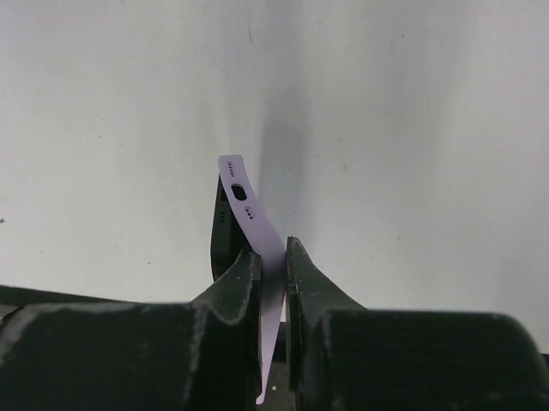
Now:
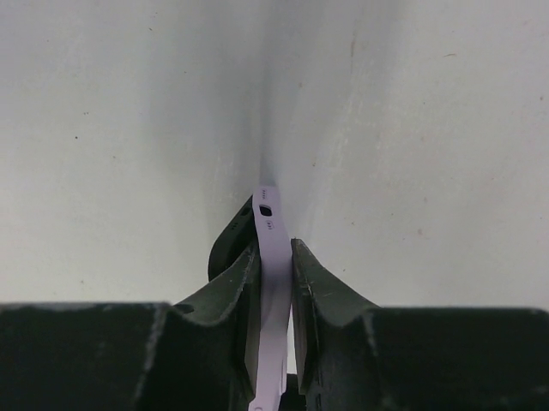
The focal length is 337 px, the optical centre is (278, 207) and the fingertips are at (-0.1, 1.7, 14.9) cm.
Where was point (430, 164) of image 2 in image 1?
[333, 109]
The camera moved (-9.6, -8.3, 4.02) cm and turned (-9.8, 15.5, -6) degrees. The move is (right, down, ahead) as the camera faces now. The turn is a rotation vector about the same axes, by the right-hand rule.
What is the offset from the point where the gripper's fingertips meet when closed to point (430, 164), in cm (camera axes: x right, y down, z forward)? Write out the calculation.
Match in image 1: (333, 109)
Lens distortion: small
Without the rotation = (333, 109) rotated by (9.8, -15.5, 6) degrees = (255, 46)
Shift in x = 255 - 430 = -175 px
Pixels from centre = 255 - 278 = -23 px
Depth = (focal length * move right - pixels from centre * move ahead) / shift = (337 * (-9.6) - (-23) * 4.02) / (-175) = (-3235.2 - (-92.46)) / (-175) = -3142.74 / (-175) = 18.0 cm
Right of the camera = (x - centre x) * depth / focal length = (430 - 278) * 18.0 / 337 = 8.1 cm
Down from the camera = (y - centre y) * depth / focal length = (164 - 207) * 18.0 / 337 = -2.3 cm
From the fingertips = (right, down, depth) - fingertips = (8.1, -2.3, 18.0) - (-0.1, 1.7, 14.9) = (8.2, -4.0, 3.1) cm
Would closing now pinch that exact spot? no
